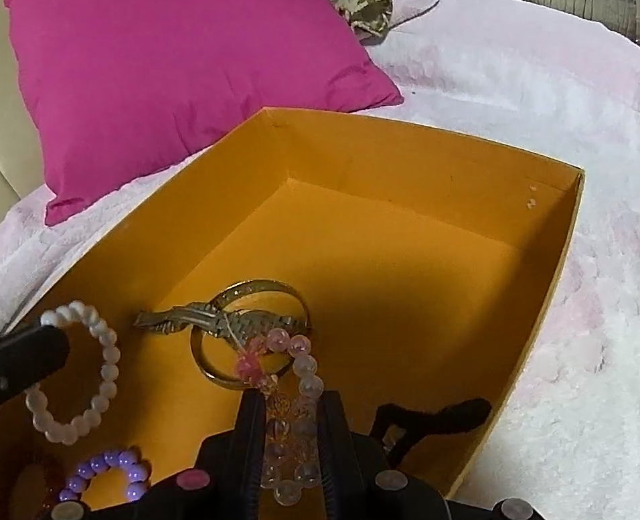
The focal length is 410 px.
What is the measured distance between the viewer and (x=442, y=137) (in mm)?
194

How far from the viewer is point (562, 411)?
0.490 feet

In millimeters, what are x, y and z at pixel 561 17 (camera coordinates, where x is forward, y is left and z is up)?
(426, -339, 341)

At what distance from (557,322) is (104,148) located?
379mm

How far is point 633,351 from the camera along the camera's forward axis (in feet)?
0.523

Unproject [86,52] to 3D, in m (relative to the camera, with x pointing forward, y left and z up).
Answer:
(0.325, 0.225, 0.213)

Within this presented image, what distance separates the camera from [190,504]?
0.065 m

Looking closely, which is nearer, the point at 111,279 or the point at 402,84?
the point at 111,279

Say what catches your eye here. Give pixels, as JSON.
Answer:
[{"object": "pink bracelet", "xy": [296, 425]}]

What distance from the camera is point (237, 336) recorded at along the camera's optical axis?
193 mm

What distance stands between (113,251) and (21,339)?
89mm

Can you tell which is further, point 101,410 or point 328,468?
point 101,410

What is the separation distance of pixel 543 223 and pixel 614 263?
2.72 inches

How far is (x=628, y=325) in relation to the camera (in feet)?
0.559

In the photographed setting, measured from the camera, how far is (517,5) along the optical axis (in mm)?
459

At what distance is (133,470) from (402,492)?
138 millimetres

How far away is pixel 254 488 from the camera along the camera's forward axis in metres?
0.077

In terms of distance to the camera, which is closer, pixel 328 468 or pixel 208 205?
pixel 328 468
